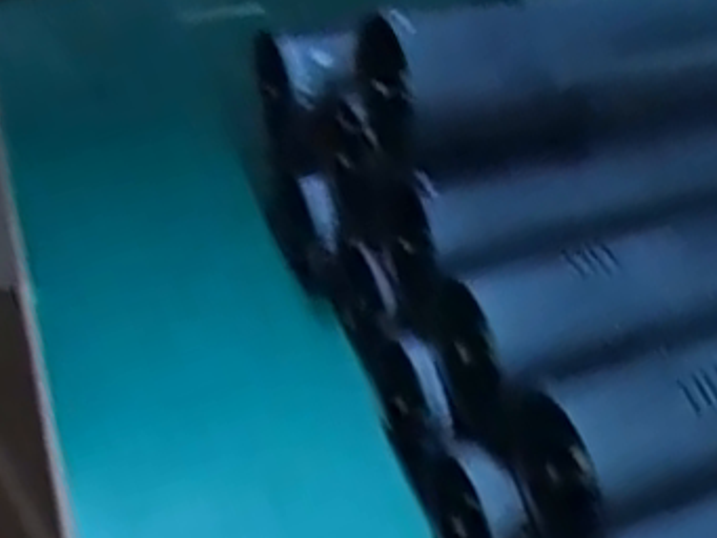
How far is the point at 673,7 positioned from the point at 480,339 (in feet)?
0.536

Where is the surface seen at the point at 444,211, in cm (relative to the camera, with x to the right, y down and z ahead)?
(3.1, -2.1, 48.8)

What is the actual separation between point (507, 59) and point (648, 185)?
0.070 m

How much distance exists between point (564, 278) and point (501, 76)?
90mm

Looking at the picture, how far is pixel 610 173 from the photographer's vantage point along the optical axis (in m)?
0.500

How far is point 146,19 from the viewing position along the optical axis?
2.627 ft

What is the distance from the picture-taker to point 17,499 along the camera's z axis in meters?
0.986

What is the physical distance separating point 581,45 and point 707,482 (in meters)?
0.185

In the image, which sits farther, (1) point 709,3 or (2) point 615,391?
(1) point 709,3

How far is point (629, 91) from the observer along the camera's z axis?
20.36 inches

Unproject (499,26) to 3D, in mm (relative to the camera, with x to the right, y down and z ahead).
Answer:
(52, -89, 495)

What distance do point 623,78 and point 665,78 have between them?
18 millimetres

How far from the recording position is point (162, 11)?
31.62 inches

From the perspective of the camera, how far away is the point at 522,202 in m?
0.493

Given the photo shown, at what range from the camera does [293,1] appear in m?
0.840

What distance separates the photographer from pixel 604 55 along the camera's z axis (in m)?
0.514

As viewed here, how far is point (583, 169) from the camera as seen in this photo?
500mm

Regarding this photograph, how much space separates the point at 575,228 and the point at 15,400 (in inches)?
25.11

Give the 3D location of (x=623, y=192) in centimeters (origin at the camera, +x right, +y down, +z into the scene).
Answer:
(9.7, -2.8, 49.6)
